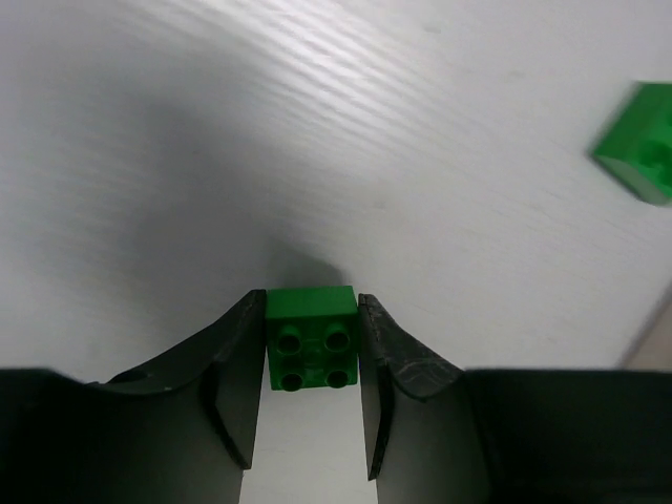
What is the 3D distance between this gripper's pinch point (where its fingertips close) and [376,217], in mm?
40

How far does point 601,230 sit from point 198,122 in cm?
17.9

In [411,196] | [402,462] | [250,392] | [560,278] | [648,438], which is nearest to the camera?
[648,438]

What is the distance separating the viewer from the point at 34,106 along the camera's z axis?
0.386ft

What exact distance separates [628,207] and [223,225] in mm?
180

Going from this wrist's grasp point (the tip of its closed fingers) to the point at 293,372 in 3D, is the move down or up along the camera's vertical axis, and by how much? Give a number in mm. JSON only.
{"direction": "down", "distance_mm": 22}

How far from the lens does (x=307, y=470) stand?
206 mm

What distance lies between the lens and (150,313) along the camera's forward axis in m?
0.15

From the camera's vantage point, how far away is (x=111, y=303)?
5.78 inches

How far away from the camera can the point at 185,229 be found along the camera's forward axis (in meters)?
0.14

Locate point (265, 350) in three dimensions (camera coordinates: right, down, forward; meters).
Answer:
(-0.021, 0.032, 0.138)

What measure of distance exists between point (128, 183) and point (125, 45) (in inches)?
1.59

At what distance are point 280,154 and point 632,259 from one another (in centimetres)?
18.1

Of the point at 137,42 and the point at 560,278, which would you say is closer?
the point at 137,42

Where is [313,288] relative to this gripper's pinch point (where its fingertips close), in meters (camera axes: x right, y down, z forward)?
(0.000, -0.004, 0.014)

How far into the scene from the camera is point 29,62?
0.371ft

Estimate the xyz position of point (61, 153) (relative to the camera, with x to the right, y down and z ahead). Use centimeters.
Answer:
(-8.1, -3.1, 12.4)

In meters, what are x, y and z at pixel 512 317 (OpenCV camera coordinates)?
(0.089, 0.030, 0.197)

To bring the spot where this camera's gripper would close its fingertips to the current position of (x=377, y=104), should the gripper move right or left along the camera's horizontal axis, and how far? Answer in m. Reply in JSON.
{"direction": "right", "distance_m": 0.022}

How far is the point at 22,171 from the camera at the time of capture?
12.4 cm

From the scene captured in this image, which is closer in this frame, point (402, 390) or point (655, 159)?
point (402, 390)

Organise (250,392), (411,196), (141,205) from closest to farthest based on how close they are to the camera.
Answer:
(250,392) → (141,205) → (411,196)

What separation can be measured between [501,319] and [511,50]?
0.12 metres

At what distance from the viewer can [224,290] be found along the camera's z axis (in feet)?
0.51

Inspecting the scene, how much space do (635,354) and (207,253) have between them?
241 millimetres

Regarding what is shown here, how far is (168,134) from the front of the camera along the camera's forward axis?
0.13m

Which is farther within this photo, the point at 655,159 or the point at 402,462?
the point at 655,159
